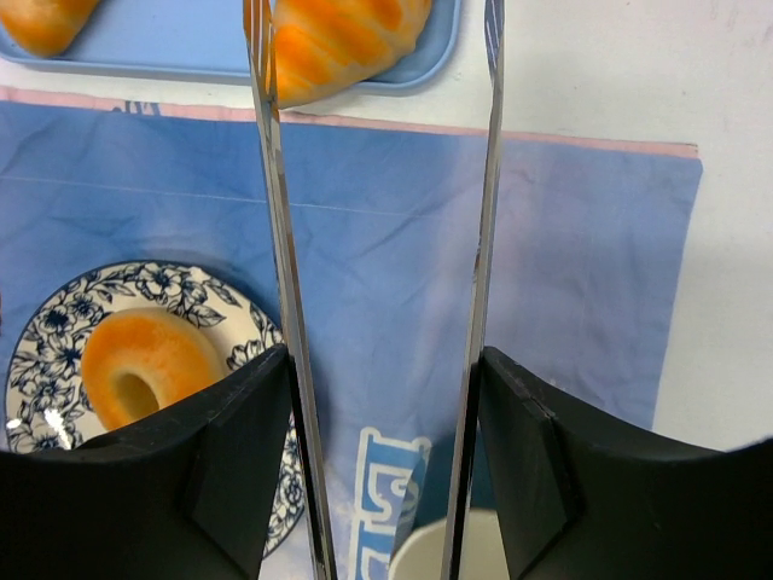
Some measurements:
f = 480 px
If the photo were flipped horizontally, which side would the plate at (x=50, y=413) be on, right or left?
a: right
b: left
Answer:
a
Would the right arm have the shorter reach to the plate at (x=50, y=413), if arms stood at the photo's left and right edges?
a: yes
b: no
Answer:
b
